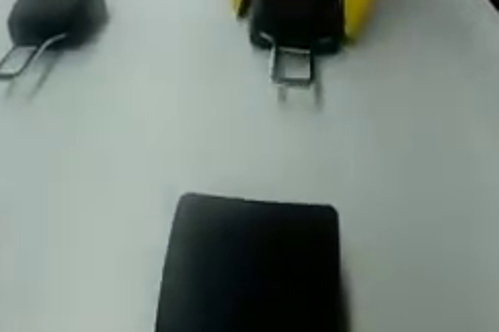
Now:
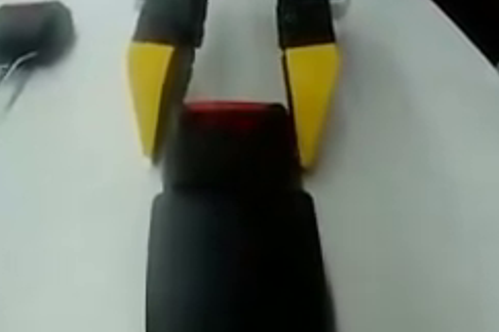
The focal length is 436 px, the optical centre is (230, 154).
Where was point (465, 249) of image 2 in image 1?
[493, 268]
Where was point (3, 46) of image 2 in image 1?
[32, 26]
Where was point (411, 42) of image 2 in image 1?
[457, 34]
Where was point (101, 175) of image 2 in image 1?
[124, 166]
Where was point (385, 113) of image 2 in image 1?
[423, 113]
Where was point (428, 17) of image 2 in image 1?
[475, 8]
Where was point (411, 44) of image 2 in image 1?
[457, 37]
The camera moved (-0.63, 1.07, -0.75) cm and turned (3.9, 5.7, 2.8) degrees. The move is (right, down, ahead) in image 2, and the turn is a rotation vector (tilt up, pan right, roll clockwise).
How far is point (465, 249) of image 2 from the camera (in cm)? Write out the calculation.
Match in image 1: (493, 268)
Lens distortion: too large to triangulate
Depth ≈ 15.3 cm
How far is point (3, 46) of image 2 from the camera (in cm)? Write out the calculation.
Match in image 1: (32, 26)
Lens distortion: too large to triangulate
Depth ≈ 22.2 cm
